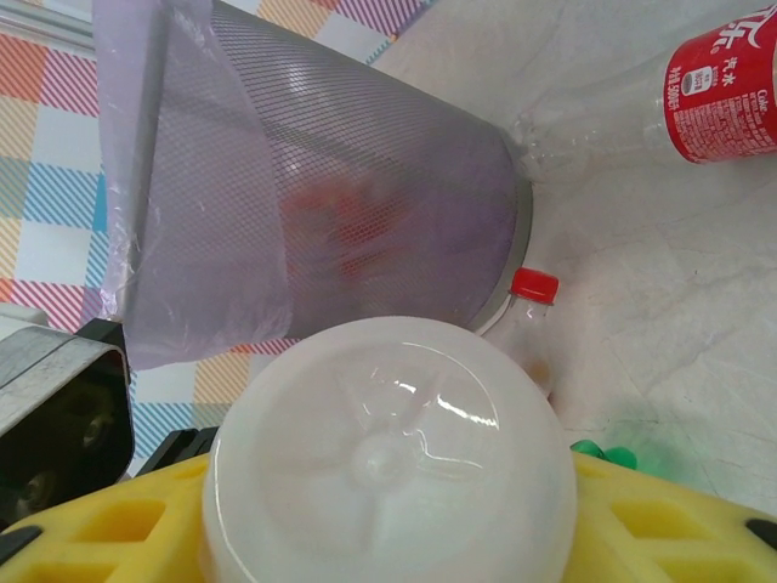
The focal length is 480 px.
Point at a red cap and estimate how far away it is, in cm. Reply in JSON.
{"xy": [536, 286], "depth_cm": 31.8}
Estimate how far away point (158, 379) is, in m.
0.76
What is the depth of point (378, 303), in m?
0.34
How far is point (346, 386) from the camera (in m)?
0.08
